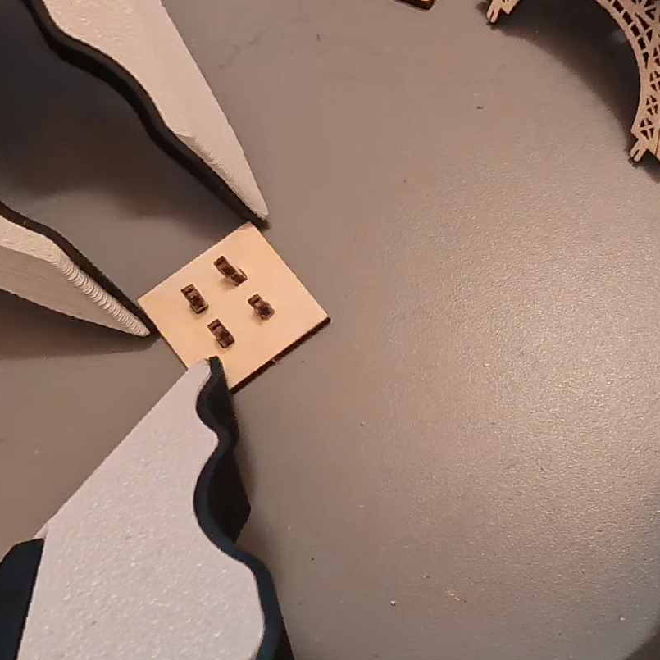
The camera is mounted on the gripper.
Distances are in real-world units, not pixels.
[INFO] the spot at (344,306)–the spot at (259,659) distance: 10.1 cm.
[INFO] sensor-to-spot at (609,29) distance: 17.1 cm.
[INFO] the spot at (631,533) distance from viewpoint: 12.6 cm.
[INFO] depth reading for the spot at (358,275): 16.3 cm.
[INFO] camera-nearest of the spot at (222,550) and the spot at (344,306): The spot at (222,550).
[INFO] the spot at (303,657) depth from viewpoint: 13.5 cm.
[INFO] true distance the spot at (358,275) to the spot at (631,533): 8.6 cm.
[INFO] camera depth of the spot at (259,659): 7.0 cm.
